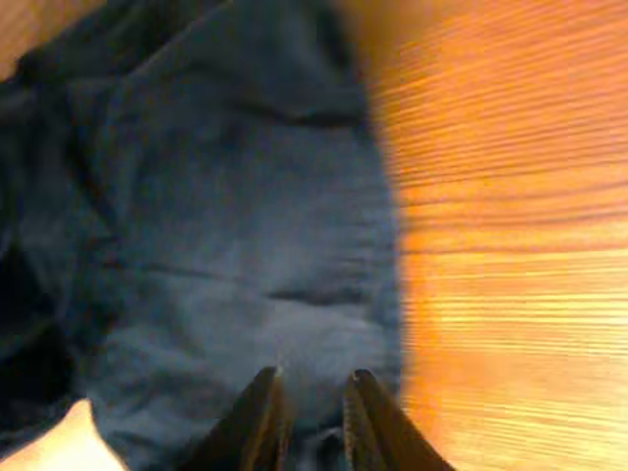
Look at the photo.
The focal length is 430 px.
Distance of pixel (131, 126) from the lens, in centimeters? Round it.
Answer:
Roughly 23 centimeters from the viewpoint.
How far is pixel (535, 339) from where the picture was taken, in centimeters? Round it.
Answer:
It's 16 centimeters away.
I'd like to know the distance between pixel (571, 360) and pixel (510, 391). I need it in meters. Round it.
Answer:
That's roughly 0.03 meters.
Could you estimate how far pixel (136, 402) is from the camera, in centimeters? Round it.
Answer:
The depth is 29 centimeters.
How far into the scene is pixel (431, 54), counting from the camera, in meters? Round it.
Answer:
Looks like 0.15 meters.
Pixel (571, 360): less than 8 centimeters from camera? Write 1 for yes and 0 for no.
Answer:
0
